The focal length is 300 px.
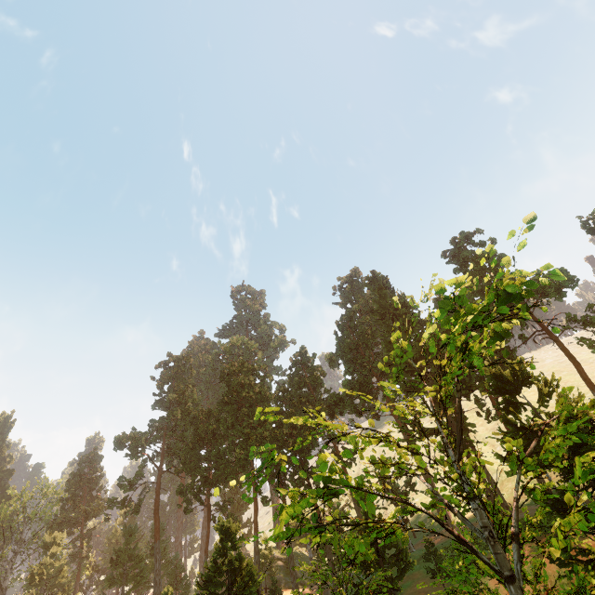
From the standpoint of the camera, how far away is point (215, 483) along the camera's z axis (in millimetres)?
40156

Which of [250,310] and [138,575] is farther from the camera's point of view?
[250,310]

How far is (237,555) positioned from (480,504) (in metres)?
18.3

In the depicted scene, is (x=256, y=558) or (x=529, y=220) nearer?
(x=529, y=220)

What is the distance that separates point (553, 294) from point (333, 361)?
33.0m

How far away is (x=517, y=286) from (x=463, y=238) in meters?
40.4

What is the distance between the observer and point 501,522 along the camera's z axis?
28.7 feet

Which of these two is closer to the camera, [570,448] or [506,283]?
[506,283]

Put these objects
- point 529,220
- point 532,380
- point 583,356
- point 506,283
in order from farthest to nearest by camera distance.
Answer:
point 583,356 → point 532,380 → point 506,283 → point 529,220

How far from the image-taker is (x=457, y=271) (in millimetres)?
38719

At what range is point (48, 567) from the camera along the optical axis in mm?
40062

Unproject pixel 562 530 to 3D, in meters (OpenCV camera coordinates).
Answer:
(5.73, 5.03, 6.42)

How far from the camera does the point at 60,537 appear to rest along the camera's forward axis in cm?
4334

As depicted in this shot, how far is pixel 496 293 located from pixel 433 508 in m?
7.24

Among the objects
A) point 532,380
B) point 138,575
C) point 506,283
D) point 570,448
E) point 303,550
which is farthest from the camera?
point 303,550

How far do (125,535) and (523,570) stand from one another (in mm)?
52333

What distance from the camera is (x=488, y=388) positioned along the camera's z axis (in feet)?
60.8

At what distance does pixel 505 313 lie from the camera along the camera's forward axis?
24.0 ft

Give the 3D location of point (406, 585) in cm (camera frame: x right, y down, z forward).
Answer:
(970, 2554, 2641)

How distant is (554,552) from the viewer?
6.77 meters

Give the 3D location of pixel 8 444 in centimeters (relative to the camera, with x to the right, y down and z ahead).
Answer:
(-6986, 3566, 7200)

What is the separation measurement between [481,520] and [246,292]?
71.1 metres

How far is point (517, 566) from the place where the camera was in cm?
782
